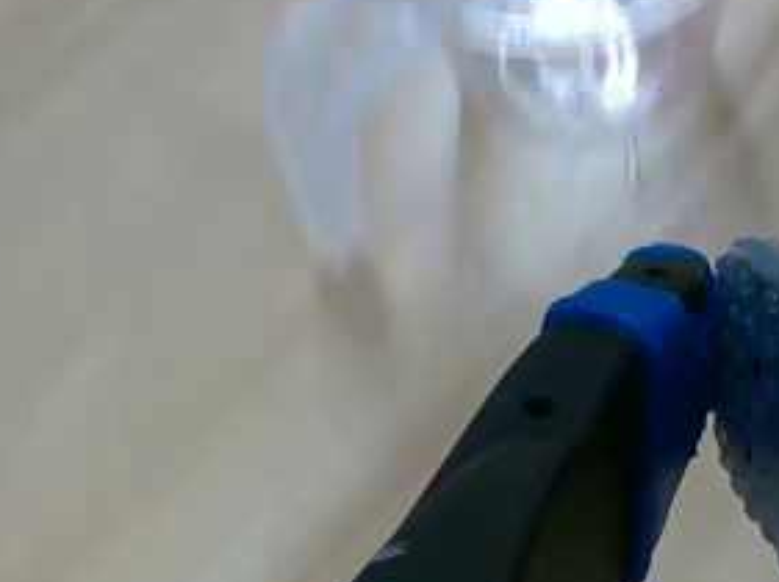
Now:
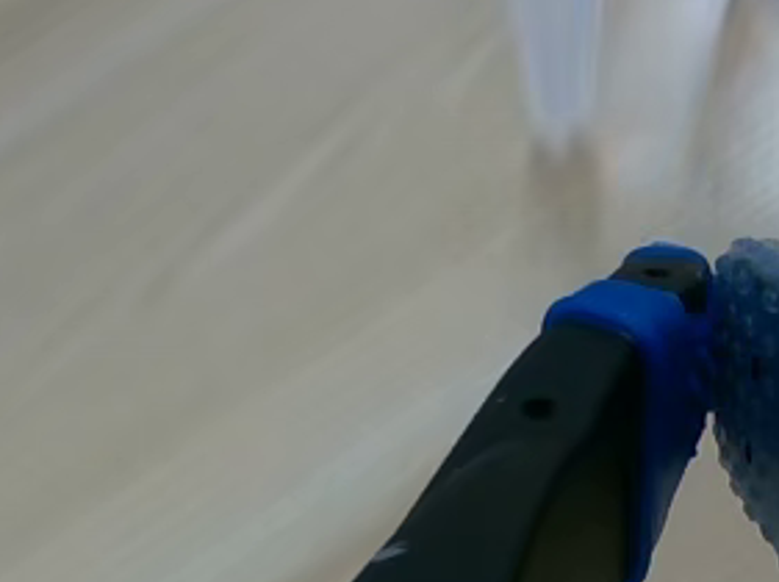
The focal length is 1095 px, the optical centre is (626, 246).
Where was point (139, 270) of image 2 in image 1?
out of view
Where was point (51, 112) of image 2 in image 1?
out of view
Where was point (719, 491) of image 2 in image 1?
hidden
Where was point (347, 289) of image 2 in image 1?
[179, 432]
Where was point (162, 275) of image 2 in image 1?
out of view
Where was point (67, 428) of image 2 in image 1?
out of view
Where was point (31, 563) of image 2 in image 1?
out of view
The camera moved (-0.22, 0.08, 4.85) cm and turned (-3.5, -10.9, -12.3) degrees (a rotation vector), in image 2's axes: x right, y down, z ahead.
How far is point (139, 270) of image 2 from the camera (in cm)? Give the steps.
Match in image 1: out of view, so can't triangulate
Estimated depth ~ 26.4 cm
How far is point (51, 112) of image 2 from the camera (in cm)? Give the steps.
Match in image 1: out of view, so can't triangulate
Estimated depth ~ 28.4 cm
